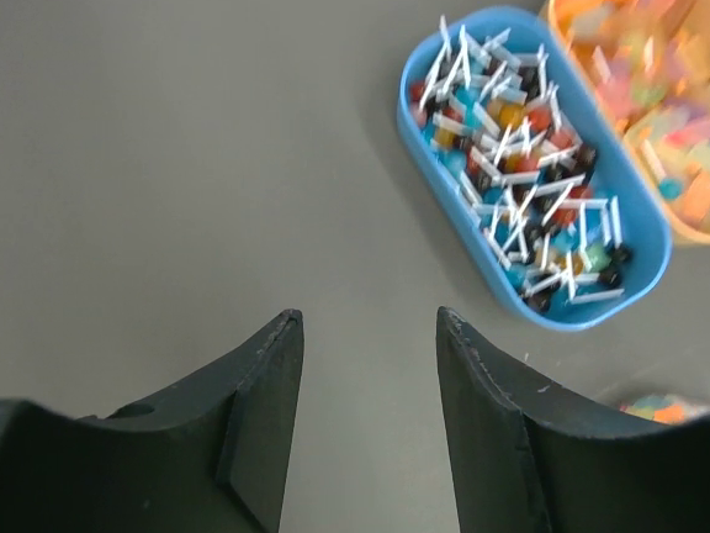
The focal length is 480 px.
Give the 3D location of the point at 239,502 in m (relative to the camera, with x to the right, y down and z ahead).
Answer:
(-0.019, 0.040, 0.082)

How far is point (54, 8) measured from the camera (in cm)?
32.3

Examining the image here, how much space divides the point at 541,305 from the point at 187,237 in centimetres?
22.7

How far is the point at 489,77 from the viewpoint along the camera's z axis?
0.967 ft

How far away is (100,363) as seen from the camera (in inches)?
12.05

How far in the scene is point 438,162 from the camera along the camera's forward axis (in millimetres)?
272

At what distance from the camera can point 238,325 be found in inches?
12.13

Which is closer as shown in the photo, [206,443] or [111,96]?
[206,443]

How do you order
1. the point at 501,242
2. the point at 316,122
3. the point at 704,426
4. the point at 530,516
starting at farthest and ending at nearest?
the point at 316,122 → the point at 501,242 → the point at 530,516 → the point at 704,426

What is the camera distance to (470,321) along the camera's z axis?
30.9 cm

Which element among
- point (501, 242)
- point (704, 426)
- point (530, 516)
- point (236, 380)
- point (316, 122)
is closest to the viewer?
point (704, 426)

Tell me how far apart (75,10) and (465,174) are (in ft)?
0.928

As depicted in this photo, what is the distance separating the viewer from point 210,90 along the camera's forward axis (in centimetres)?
31.8

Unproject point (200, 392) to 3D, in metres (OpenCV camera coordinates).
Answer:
(-0.027, 0.022, 0.085)

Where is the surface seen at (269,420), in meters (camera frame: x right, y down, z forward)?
(-0.018, 0.033, 0.103)

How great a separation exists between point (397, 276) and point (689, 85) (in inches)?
8.84

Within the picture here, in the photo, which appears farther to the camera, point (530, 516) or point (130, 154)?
point (130, 154)

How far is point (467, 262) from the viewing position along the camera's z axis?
0.311 metres

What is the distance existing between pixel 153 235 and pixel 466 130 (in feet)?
0.687

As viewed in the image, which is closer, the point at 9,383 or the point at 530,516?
the point at 530,516

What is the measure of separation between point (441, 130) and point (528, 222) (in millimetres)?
79

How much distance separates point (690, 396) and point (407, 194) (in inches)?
8.92

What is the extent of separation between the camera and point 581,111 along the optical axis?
28.5 centimetres
